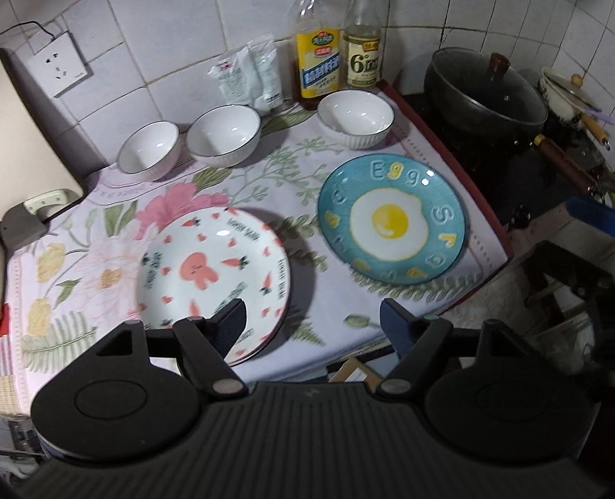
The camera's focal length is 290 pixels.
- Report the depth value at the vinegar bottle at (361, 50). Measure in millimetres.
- About 408 millimetres
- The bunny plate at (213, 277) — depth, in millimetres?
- About 343 millimetres
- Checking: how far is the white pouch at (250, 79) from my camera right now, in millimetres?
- About 416 millimetres
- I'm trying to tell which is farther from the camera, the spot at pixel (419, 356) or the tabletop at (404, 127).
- The tabletop at (404, 127)
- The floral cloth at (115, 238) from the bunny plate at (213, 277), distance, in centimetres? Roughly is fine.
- About 21 centimetres
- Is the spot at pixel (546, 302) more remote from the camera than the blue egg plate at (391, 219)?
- Yes
